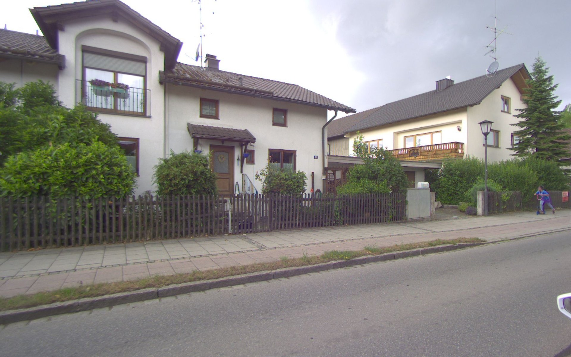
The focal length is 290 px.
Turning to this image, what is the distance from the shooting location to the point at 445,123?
22704 mm

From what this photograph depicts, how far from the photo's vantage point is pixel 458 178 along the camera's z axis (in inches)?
711

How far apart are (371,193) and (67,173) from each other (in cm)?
854

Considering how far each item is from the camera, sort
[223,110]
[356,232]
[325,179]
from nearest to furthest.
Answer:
[356,232] < [223,110] < [325,179]

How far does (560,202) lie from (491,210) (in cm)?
826

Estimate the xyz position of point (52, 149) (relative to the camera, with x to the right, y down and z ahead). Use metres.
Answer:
(-4.80, -0.60, 5.99)

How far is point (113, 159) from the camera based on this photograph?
6.67 m

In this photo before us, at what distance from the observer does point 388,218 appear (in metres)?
10.5

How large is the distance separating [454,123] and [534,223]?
13.0 m

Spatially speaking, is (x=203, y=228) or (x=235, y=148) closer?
(x=203, y=228)

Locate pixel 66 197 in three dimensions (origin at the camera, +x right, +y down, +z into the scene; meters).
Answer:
(-4.50, 0.34, 5.97)

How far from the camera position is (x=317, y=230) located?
326 inches

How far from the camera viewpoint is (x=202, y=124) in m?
11.4

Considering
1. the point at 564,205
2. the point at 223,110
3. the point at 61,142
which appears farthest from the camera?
the point at 564,205

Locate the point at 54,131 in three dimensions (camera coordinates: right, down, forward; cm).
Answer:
(-528, -106, 664)

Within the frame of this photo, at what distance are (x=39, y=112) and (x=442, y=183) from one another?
64.9 ft

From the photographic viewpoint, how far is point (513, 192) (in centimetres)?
1522

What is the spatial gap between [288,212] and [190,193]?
2.80 m

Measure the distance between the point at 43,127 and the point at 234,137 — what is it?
19.6 feet

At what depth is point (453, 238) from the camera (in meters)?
7.45

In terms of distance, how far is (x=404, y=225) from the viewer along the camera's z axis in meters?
9.63

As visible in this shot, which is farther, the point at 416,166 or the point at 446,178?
the point at 416,166

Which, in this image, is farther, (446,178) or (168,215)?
(446,178)
